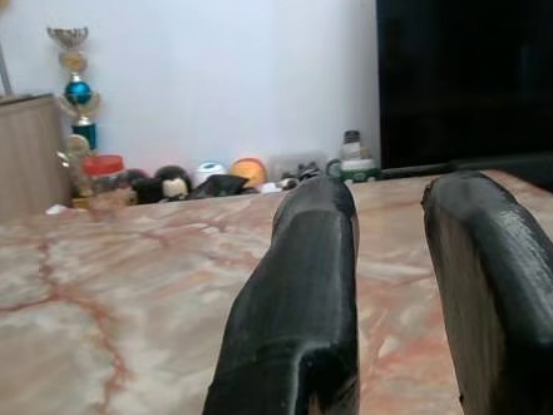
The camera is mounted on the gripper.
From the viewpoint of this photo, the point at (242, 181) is 1.006 m away.
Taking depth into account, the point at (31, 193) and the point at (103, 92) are 0.300 m apart.
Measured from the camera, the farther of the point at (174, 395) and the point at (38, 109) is the point at (38, 109).
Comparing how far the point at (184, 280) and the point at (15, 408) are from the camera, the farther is the point at (184, 280).
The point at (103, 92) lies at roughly 1.137 m from the camera.
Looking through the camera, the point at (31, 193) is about 0.957 m away.
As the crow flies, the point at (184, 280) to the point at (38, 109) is 0.720 m.
